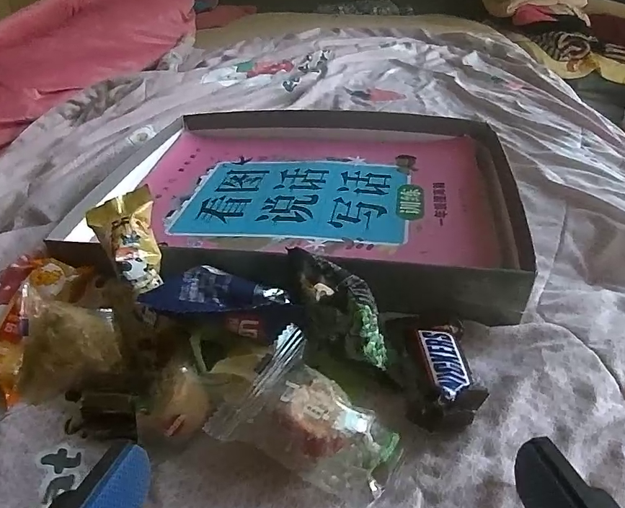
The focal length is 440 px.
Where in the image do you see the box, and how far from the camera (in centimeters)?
[514, 271], 20.2 cm
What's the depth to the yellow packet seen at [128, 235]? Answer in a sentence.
The camera is separated from the yellow packet seen at [128, 235] by 21.5 cm.
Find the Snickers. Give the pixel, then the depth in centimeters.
[449, 372], 17.5 cm
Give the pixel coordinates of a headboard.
I don't see the headboard anywhere in the frame.
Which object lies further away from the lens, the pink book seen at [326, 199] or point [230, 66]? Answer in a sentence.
In this photo, of the pink book seen at [326, 199] and point [230, 66], the more distant one is point [230, 66].
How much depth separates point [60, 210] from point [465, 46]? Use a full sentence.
The depth of point [465, 46] minus the depth of point [60, 210] comes out to 49.1 cm.
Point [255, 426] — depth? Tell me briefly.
The depth at point [255, 426] is 15.2 cm.
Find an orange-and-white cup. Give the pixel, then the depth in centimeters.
I don't see the orange-and-white cup anywhere in the frame.
